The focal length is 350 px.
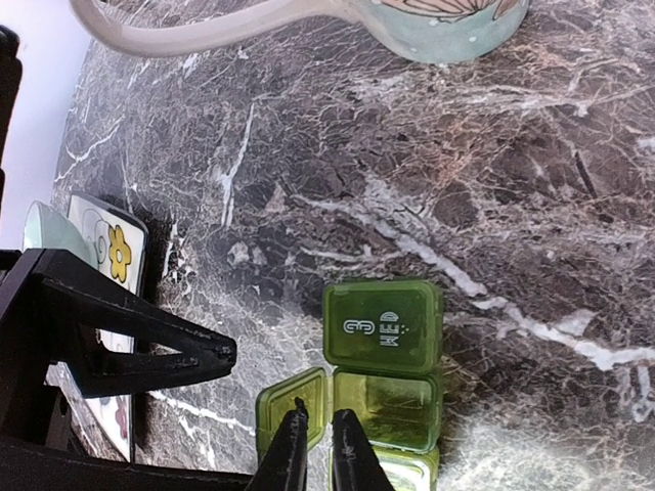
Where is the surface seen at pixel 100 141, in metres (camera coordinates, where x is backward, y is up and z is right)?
(-0.327, 0.116, -0.241)

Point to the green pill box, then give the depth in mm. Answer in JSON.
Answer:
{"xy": [384, 331], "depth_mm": 104}

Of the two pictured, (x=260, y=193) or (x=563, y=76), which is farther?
(x=260, y=193)

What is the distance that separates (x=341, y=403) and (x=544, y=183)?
0.102 m

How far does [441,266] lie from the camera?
0.122m

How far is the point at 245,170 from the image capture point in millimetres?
183

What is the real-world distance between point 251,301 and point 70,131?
18.74 inches

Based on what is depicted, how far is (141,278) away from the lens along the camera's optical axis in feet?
0.679

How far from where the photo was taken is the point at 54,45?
0.426 meters

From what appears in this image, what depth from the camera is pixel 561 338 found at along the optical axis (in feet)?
0.311

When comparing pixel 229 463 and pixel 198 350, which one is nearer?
pixel 198 350

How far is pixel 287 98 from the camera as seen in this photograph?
0.555 ft

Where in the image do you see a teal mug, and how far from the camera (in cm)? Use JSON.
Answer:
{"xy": [440, 20], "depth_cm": 9.1}

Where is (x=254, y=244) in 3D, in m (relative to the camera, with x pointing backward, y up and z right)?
(-0.175, 0.001, -0.032)

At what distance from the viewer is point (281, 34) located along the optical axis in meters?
0.175

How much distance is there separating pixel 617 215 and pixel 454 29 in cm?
8.2

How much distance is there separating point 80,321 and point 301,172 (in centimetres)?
11.4

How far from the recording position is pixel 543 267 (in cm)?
10.0

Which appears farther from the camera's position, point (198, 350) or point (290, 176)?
point (290, 176)
